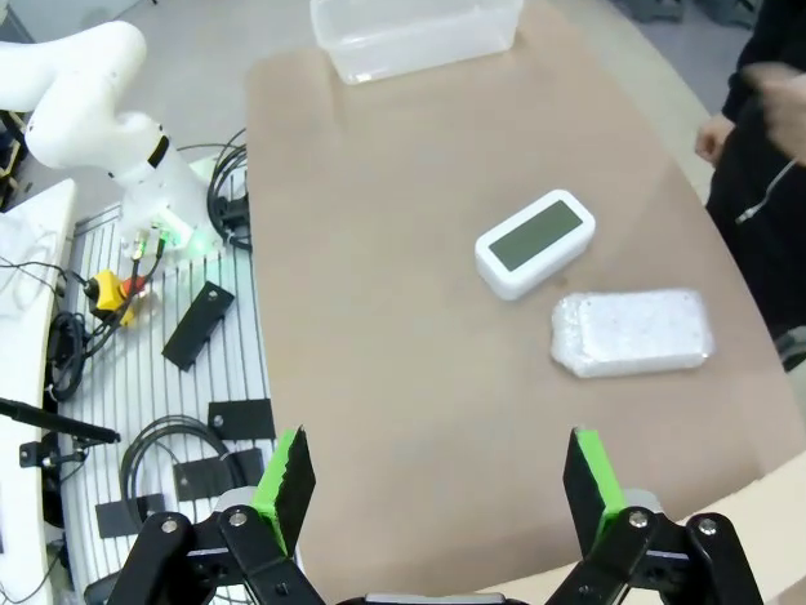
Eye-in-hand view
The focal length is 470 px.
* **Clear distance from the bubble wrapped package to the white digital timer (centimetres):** 3cm
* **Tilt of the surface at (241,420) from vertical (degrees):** 84 degrees
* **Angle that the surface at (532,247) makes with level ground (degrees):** 1 degree
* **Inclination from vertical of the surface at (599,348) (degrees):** 89 degrees
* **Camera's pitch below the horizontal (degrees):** 65 degrees
